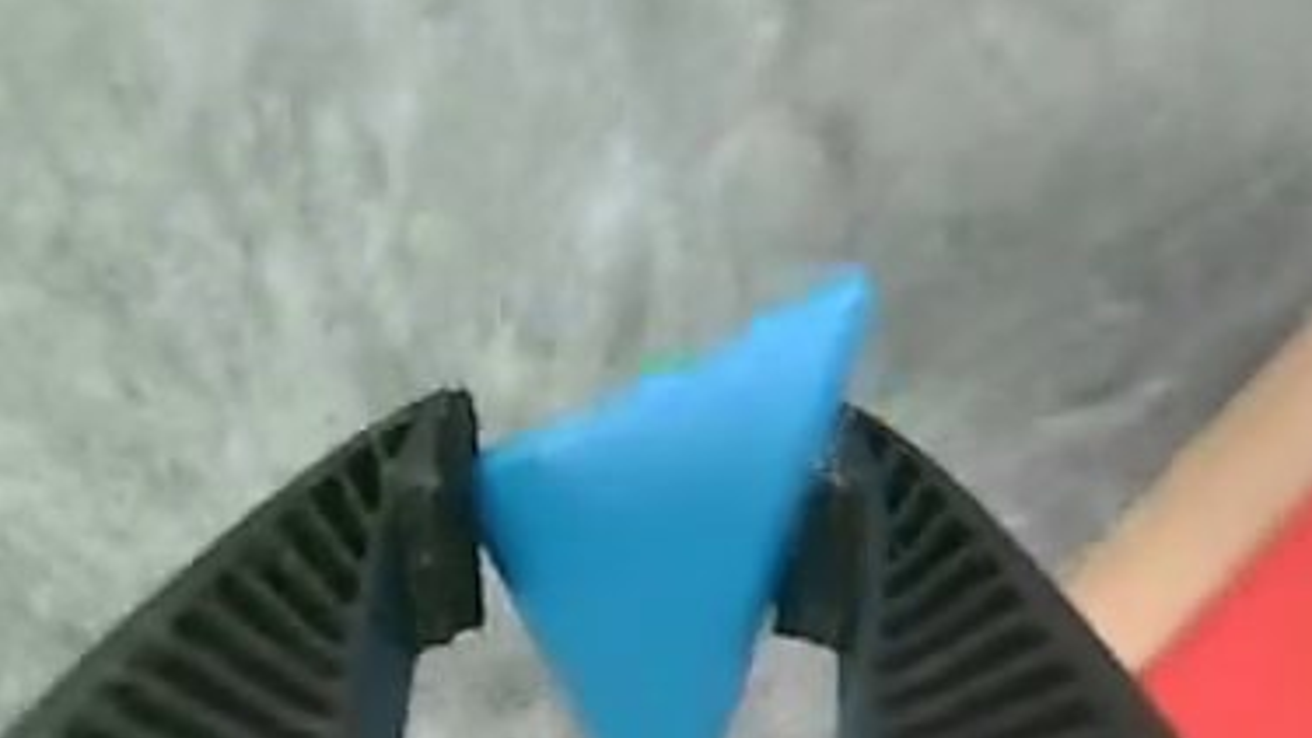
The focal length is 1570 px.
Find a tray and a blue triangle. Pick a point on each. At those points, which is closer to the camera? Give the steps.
Tray: at (1184, 526), depth ≈ 16.8 cm
Blue triangle: at (659, 561), depth ≈ 11.5 cm
Comparison: 11.5 < 16.8
Answer: blue triangle
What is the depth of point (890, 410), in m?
0.179
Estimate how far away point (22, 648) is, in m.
0.193
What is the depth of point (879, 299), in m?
0.178
